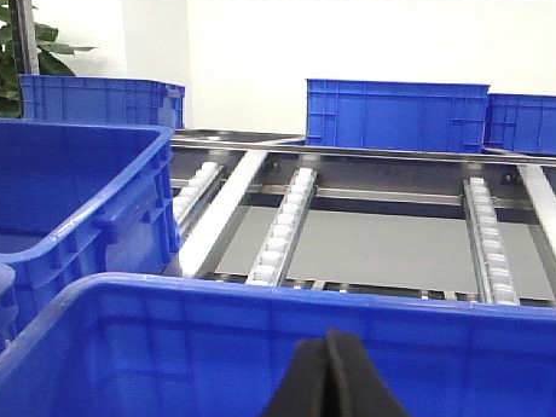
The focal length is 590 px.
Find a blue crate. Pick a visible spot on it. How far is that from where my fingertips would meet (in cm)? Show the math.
Where the fingertips would meet: pixel (328, 381), depth ~ 11.7 cm
Blue crate: pixel (351, 113), depth ~ 130.8 cm
Forward = object depth - fingertip depth = 130.8 - 11.7 = 119.1 cm
Right of the fingertips ~ 5.7 cm
Down from the fingertips ~ -27.0 cm
Total distance = sqrt(forward**2 + right**2 + down**2) = sqrt(119.1**2 + 5.7**2 + (-27.0)**2) = 122.3 cm
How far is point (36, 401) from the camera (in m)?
0.363
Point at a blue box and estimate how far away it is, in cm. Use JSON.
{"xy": [52, 99], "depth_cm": 168.4}
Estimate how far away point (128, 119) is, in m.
1.688
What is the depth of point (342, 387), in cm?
9.2
